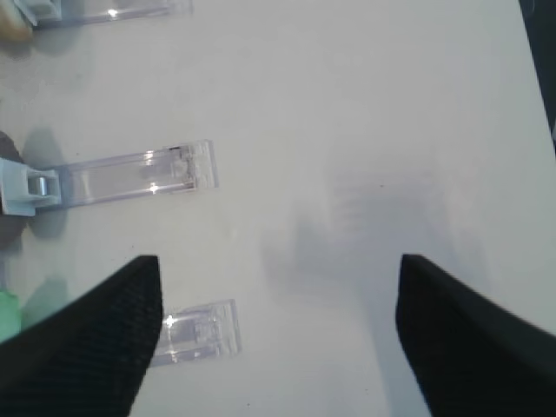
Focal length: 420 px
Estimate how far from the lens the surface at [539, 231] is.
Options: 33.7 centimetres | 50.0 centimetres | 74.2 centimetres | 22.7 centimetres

33.7 centimetres

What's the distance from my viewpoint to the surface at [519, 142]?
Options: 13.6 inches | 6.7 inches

13.6 inches

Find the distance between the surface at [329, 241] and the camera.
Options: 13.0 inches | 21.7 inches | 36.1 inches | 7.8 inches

13.0 inches

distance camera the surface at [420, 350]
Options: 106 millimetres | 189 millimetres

106 millimetres

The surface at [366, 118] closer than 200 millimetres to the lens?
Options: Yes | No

No

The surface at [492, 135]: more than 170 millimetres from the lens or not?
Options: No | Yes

Yes

